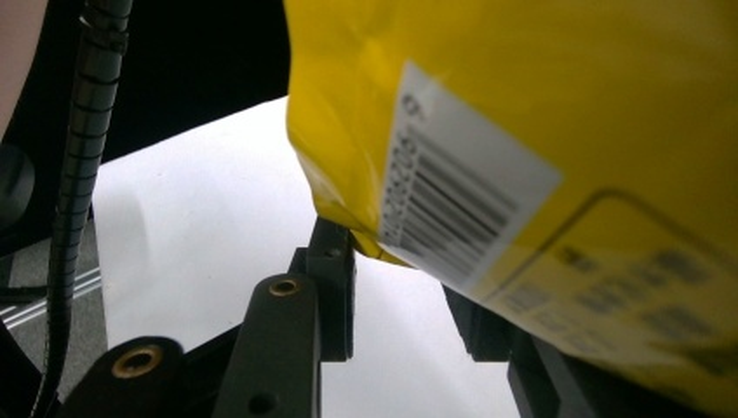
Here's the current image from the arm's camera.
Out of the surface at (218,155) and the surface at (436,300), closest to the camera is the surface at (436,300).
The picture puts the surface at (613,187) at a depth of 3.9 centimetres.
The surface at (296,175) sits 31.9 centimetres from the camera.
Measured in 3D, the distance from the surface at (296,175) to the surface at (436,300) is 16.0 centimetres.
